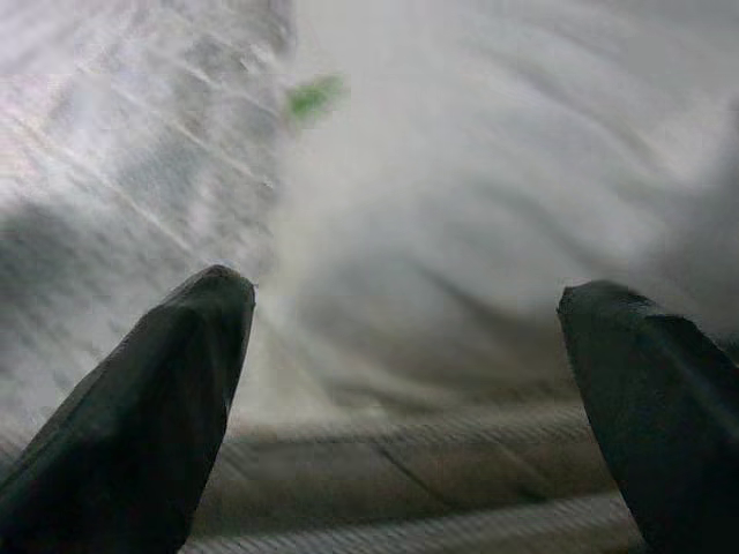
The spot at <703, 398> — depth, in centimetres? approximately 6.1 centimetres
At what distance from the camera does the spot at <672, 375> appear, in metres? approximately 0.066 metres
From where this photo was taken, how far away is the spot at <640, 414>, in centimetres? approximately 7.4 centimetres
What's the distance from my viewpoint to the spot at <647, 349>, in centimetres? approximately 7.2 centimetres
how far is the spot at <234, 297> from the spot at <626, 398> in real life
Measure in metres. approximately 0.072 metres
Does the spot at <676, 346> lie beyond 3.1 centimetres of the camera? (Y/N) Y
